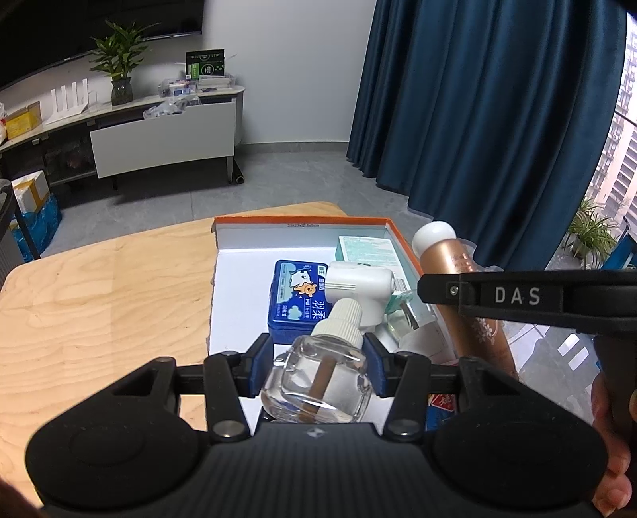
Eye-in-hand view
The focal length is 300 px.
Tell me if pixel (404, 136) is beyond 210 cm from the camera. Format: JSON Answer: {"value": false}
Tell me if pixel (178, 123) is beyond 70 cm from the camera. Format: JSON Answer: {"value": true}
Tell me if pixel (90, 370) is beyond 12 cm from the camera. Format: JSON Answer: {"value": true}
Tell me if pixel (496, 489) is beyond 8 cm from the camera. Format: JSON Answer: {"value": false}
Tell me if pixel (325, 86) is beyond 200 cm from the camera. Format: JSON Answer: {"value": false}
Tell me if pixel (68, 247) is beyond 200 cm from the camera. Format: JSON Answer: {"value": false}
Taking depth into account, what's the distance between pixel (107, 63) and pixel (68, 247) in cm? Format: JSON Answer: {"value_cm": 81.8}
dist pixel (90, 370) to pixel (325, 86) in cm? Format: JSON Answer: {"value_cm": 176.0}
